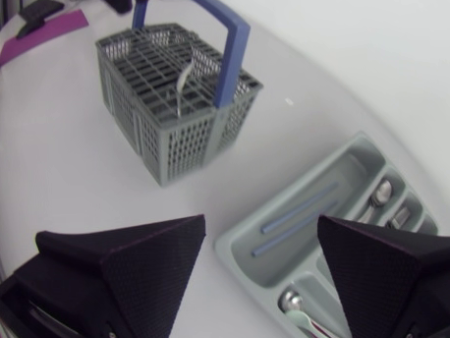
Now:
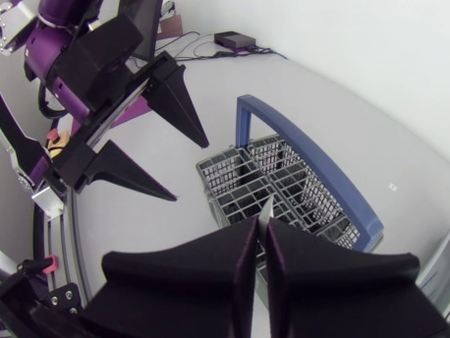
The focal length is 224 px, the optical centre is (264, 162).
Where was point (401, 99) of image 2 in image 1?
[311, 39]
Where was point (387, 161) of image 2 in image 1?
[286, 83]
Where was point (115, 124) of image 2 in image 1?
[37, 48]
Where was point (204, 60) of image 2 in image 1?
out of view
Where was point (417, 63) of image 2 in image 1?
[331, 7]
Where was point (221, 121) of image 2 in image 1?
hidden
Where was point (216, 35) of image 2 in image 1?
out of view
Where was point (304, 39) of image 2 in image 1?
out of view
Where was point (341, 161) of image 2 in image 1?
hidden
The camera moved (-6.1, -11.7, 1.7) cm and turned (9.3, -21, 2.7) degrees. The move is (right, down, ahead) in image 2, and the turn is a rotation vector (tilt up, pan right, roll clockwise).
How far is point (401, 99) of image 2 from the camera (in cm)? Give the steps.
In image 1: (311, 39)
Lens distortion: too large to triangulate
Depth ≈ 58.2 cm
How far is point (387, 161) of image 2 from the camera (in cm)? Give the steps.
In image 1: (286, 83)
Lens distortion: too large to triangulate
Depth ≈ 49.0 cm
